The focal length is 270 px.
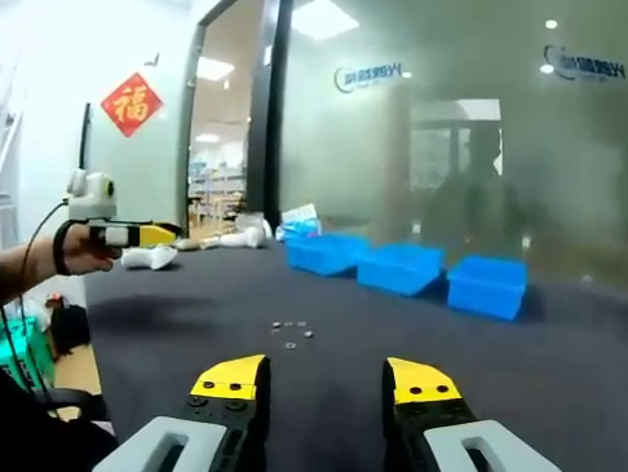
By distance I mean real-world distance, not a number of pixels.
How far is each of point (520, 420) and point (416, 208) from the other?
604 millimetres

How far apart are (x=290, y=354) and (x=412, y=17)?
884 millimetres

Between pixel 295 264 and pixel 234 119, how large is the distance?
1.15 meters

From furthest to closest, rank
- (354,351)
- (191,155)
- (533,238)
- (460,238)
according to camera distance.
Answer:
(191,155), (460,238), (533,238), (354,351)

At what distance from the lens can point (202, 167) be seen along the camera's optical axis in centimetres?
166.2

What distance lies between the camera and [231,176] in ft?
4.79

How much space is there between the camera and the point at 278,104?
0.99 metres

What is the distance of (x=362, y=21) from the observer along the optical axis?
27.15 inches

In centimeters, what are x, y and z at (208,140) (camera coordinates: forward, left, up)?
(157.5, 67.4, 60.2)

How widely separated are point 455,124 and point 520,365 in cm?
57.3

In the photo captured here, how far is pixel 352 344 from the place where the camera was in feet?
0.92

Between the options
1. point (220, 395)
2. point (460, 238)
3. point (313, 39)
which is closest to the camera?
point (220, 395)

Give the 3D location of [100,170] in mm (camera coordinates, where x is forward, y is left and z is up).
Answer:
(1297, 1352, 403)

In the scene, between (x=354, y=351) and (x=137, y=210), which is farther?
(x=137, y=210)

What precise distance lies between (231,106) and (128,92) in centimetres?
78.1

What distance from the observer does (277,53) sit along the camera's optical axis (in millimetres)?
941

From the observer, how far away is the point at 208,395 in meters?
0.07

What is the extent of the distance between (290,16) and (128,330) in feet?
4.08

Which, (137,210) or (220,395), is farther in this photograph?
(137,210)

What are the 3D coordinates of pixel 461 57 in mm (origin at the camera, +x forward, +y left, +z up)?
(518, -375, 461)

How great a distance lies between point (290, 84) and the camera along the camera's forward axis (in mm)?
947

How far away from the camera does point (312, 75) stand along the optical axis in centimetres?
86.7

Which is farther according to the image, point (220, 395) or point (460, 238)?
point (460, 238)
